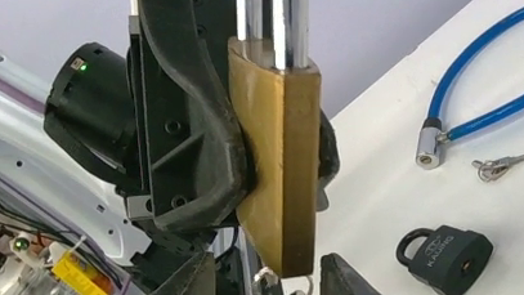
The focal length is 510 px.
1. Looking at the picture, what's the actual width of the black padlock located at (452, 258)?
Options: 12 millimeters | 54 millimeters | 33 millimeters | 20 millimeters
54 millimeters
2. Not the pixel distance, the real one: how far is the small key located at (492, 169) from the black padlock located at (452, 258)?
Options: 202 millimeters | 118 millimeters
118 millimeters
